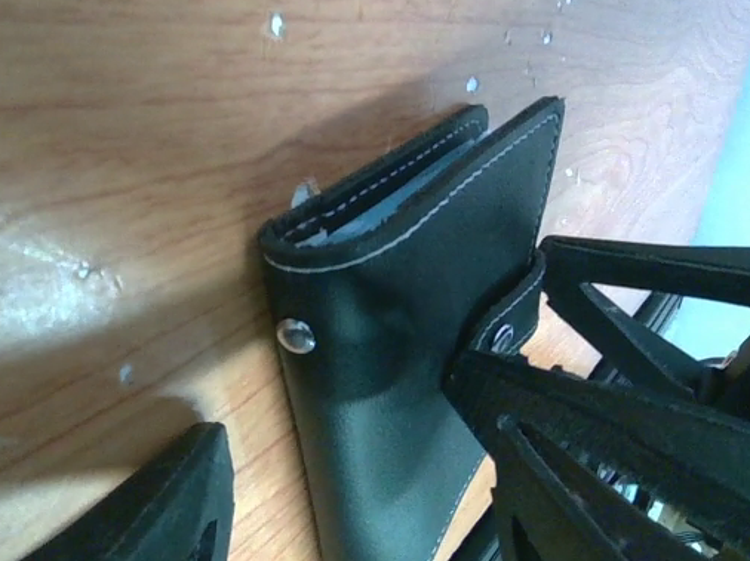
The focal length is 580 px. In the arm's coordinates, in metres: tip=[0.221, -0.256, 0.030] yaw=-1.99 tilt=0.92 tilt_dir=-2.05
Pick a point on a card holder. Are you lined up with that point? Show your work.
Card holder: at (405, 267)
Spot straight below the gripper: (306, 426)
Gap right in the image ≈ 0.016 m
Gap up in the image ≈ 0.028 m
Image right, in the arm's axes = (cos(yaw), sin(yaw)) = (cos(-1.99), sin(-1.99)) = (-0.407, -0.913)
Image up, in the arm's axes = (-sin(yaw), cos(yaw)) = (0.913, -0.407)
Move = gap right × image right + gap up × image up = 0.016 × (-0.407, -0.913) + 0.028 × (0.913, -0.407) = (0.019, -0.026) m
New position = tip + move = (0.221, -0.256) + (0.019, -0.026) = (0.240, -0.282) m
Distance to move = √(0.019² + (-0.026)²) = 0.032 m
Lined up (within 0.02 m)? 0.032 ≥ 0.02, so no
